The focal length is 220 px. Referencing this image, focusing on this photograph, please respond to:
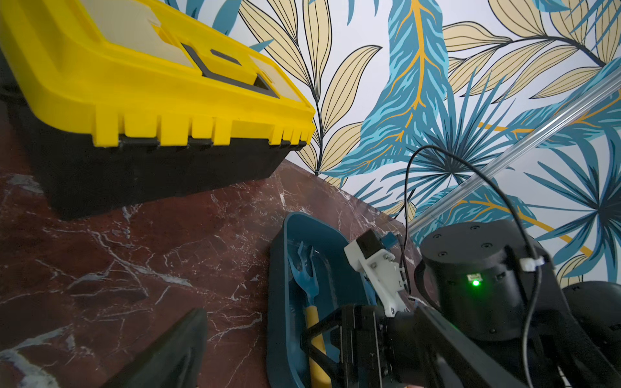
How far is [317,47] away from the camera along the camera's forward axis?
0.46m

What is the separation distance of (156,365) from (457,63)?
0.72m

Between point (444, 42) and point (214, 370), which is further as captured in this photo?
point (444, 42)

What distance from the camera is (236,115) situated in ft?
0.83

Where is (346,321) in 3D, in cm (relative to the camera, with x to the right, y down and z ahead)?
(3.5, 11.6, 21.0)

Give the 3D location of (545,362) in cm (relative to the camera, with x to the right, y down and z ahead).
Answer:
(16.1, 10.9, 14.8)

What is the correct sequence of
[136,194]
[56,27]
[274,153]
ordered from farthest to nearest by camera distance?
[274,153] → [136,194] → [56,27]

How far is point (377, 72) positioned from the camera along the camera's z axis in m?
0.52

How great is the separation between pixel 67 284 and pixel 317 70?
50.4cm

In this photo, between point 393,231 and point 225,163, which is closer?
point 225,163

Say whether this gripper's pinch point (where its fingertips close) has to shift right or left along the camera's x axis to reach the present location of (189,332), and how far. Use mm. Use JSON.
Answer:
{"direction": "left", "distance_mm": 46}

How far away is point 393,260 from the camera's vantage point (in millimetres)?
255

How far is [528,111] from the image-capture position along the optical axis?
0.68 meters

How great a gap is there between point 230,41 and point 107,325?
14.24 inches

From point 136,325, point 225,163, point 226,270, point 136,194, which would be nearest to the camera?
point 136,325

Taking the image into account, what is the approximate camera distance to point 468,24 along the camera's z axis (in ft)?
1.61

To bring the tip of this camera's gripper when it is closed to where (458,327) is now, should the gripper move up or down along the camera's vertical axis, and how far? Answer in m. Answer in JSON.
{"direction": "down", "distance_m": 0.042}

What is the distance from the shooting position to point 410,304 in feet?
1.86

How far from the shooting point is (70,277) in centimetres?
20.1

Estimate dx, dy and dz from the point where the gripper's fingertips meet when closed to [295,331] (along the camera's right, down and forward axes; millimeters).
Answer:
(-21, 133, 213)

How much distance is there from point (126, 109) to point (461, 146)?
859 mm

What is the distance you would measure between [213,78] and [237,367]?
29.6 cm

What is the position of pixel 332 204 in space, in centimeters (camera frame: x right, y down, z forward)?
(6.4, 3.0, 62.7)

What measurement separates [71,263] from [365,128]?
60.3cm

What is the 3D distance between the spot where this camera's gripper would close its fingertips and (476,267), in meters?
0.12

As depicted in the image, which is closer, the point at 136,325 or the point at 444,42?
the point at 136,325

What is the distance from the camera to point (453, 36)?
501 mm
